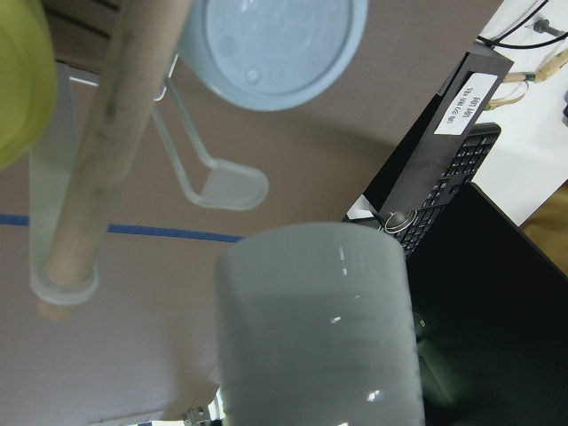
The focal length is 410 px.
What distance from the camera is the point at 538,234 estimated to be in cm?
104.7

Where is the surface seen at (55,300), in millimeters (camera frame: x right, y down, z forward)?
(-70, 27, 125)

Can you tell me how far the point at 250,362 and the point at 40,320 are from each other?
0.353 metres

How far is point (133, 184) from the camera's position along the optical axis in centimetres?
32.7

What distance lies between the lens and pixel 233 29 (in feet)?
0.363

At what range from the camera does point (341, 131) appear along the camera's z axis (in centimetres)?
37.9

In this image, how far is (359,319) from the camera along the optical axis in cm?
12.0

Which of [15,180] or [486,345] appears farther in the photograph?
[486,345]

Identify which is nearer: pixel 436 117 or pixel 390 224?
pixel 436 117

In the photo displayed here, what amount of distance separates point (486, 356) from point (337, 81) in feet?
1.115

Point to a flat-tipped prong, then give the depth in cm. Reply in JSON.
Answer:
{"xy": [226, 188], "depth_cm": 15.0}

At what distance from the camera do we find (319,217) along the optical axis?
456mm

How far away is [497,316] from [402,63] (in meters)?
0.285

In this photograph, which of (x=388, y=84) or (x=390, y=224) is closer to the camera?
(x=388, y=84)

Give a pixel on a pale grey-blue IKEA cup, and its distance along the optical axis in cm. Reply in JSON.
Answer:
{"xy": [319, 329], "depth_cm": 11.7}

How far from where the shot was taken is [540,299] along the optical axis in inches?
15.71

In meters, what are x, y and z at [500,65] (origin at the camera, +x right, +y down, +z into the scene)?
(0.244, -0.166, 0.463)

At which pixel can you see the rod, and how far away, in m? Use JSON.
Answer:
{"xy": [107, 151], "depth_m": 0.104}

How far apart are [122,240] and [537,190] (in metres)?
0.867

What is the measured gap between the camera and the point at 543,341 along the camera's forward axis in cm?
39.6
